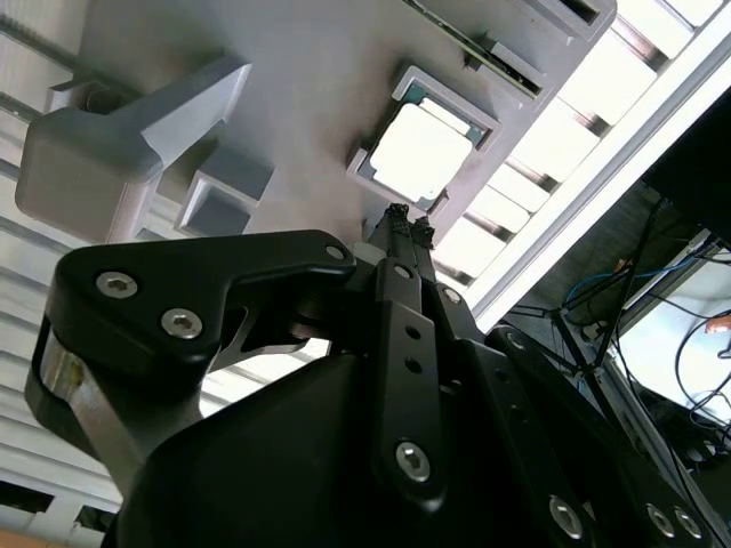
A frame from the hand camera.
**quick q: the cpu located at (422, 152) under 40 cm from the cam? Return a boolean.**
true

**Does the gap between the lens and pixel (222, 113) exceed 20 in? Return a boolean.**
false

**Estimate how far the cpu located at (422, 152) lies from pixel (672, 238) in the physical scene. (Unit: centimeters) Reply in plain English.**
The Euclidean distance from pixel (672, 238) to the cpu located at (422, 152) measures 126.1 cm.

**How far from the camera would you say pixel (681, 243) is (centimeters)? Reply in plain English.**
In camera coordinates, pixel (681, 243) has a depth of 118.2 cm.

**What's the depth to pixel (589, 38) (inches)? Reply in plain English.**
Pixel (589, 38) appears at a camera distance of 7.9 in.

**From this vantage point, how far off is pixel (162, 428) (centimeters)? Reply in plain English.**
The distance from the camera to pixel (162, 428) is 6.8 cm.

